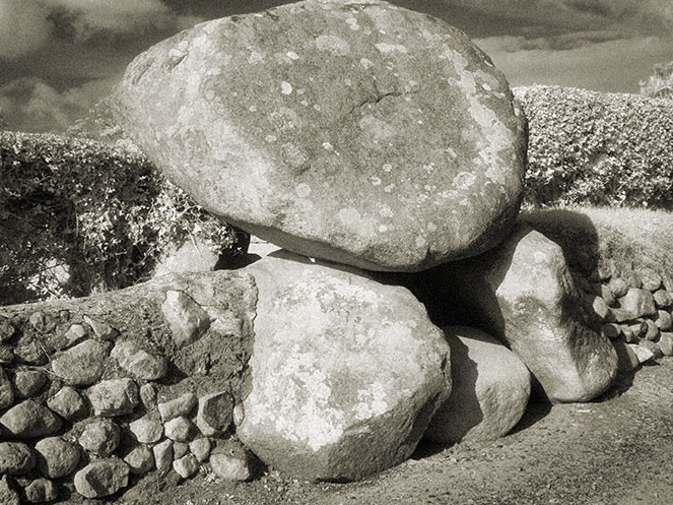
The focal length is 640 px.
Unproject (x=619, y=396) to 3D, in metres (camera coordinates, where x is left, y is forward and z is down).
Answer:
(-2.33, 5.38, 1.18)

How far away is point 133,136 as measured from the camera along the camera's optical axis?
4434mm

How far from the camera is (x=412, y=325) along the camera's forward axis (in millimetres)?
4198

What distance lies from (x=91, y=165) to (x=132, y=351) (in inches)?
100

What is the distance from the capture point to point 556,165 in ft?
31.4

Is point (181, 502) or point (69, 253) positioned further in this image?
point (69, 253)

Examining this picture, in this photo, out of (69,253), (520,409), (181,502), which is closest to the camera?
(181,502)

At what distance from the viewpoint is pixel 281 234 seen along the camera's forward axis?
4.08 m

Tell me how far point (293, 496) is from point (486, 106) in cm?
307

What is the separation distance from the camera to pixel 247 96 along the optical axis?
4.13 metres

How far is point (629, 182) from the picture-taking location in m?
10.2

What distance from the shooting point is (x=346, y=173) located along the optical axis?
4.17 meters

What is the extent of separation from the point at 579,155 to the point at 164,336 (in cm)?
752

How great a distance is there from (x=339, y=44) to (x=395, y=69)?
0.45 m

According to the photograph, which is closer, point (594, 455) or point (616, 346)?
point (594, 455)

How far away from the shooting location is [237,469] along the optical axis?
4.01 metres

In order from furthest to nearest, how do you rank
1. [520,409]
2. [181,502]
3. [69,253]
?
[69,253]
[520,409]
[181,502]

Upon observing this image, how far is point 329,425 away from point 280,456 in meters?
0.39

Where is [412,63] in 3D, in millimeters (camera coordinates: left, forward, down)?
(-573, 4841, -1426)

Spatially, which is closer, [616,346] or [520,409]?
[520,409]

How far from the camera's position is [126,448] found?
3845 mm

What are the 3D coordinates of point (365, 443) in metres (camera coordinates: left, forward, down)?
(-0.18, 3.91, 1.15)

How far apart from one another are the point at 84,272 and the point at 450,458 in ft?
12.5
